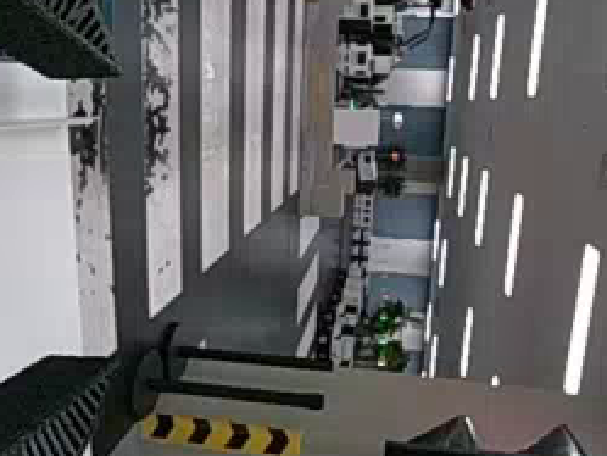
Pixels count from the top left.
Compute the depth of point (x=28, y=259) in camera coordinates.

56.1cm from the camera.

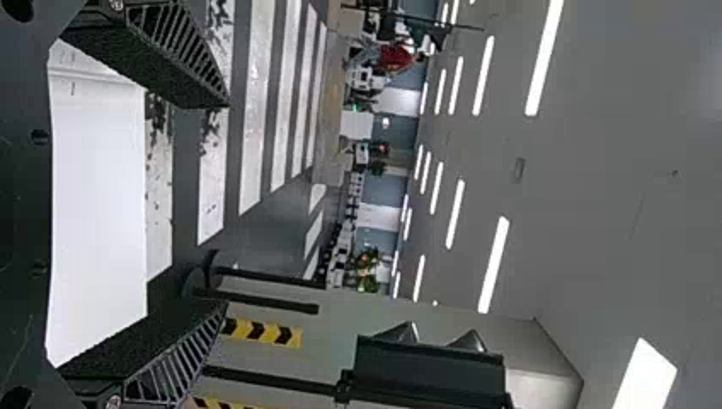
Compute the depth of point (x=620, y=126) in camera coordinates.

244.6cm from the camera.

